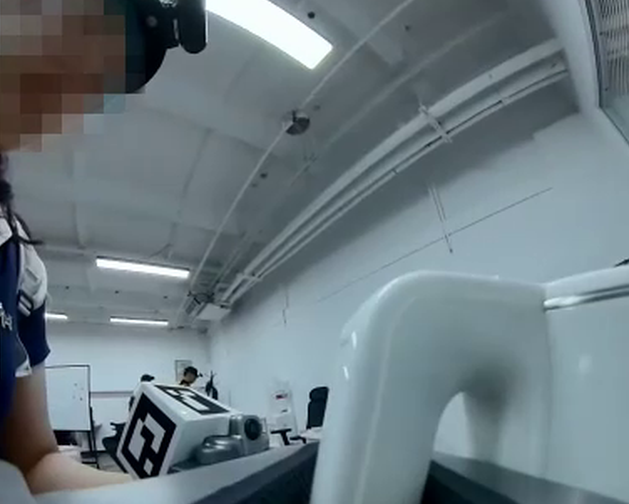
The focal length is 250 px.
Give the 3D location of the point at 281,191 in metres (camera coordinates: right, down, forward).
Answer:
(-0.386, -0.708, 3.058)

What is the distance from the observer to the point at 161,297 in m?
5.211

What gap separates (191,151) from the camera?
9.603 feet

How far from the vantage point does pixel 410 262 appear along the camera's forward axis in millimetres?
2111

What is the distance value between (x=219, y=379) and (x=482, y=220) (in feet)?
18.532

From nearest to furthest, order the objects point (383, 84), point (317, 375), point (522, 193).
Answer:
point (522, 193)
point (383, 84)
point (317, 375)

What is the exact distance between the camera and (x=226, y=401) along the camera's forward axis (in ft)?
15.038

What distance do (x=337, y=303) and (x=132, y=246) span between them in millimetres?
3573

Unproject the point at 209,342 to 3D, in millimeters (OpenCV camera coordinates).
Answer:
(-2612, 2081, 5816)

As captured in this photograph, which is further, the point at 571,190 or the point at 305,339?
the point at 305,339

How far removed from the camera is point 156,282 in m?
4.719

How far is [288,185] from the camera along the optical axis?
114.87 inches

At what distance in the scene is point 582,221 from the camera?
108.9 centimetres

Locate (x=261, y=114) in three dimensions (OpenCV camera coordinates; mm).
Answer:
(-569, -1429, 2619)

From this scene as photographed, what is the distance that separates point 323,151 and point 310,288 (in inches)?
62.76

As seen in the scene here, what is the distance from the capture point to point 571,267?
109.0cm

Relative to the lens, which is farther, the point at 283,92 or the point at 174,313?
the point at 174,313

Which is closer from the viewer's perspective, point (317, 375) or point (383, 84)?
point (383, 84)

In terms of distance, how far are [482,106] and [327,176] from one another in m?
1.975

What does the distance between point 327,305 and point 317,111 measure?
2.127 meters

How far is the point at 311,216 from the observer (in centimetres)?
265.0

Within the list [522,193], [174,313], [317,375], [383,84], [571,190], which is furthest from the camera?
[174,313]

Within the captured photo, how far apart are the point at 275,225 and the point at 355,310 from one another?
1.910 m
